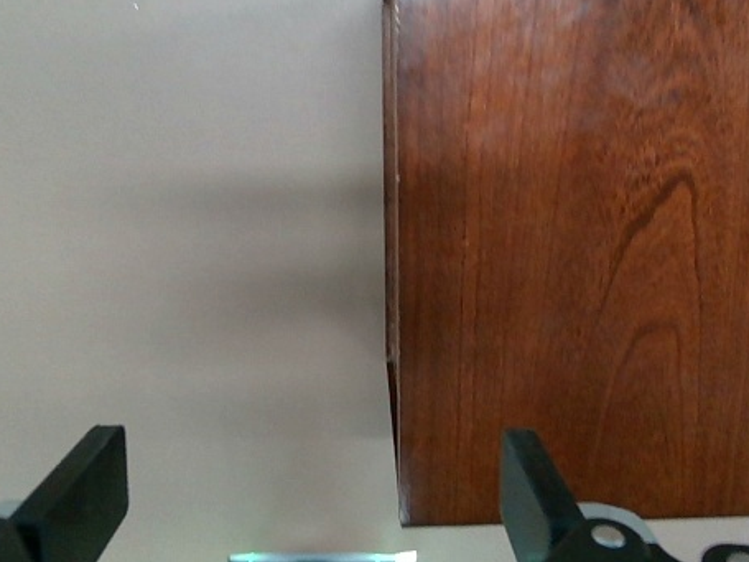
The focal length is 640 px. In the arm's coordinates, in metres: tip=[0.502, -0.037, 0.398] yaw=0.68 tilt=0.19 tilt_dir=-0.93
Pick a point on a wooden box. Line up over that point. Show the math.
Wooden box: at (623, 137)
Where the gripper would land: (345, 143)
Offset right in the image: about 0.154 m
Offset up in the image: about 0.040 m
Image right, in the arm's axes = (cos(yaw), sin(yaw)) = (cos(0.68), sin(0.68)) = (0.778, 0.629)
Image up, in the arm's axes = (-sin(yaw), cos(yaw)) = (-0.629, 0.778)
Move = offset right * image right + offset up * image up = 0.154 * (0.778, 0.629) + 0.040 * (-0.629, 0.778) = (0.095, 0.128) m
Target = tip + move = (0.502, -0.037) + (0.095, 0.128) = (0.597, 0.091) m
Length of the move = sqrt(0.095^2 + 0.128^2) = 0.159 m
Lined up to begin with (within 0.02 m)? 0.159 >= 0.02, so no
